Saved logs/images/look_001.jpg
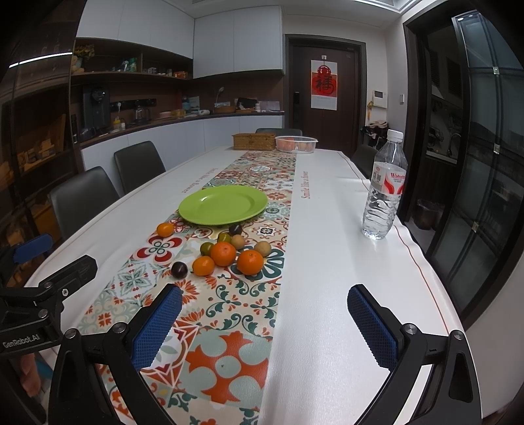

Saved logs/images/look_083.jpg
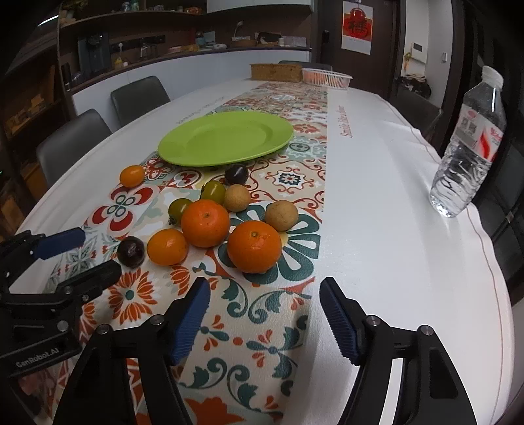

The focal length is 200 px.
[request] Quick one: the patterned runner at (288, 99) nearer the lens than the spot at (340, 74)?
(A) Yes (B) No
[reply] A
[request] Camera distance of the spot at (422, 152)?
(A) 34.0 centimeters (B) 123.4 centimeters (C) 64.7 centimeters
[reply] A
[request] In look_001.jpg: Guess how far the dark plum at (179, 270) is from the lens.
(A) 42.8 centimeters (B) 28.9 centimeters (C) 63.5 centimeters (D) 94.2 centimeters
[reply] B
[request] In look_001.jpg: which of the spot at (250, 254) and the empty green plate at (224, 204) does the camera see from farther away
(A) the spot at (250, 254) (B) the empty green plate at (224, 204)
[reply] B
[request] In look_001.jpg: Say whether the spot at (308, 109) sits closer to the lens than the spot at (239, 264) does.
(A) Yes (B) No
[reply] B
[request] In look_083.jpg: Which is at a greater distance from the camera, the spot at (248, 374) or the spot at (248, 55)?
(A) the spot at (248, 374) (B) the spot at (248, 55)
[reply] B
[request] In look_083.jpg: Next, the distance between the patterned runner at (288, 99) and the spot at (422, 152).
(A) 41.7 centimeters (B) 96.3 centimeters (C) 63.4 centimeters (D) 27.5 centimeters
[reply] A
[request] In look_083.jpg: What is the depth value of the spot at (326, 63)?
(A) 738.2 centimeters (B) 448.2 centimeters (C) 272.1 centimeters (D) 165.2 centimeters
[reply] D
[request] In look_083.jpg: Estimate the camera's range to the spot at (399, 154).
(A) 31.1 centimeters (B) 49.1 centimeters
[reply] A
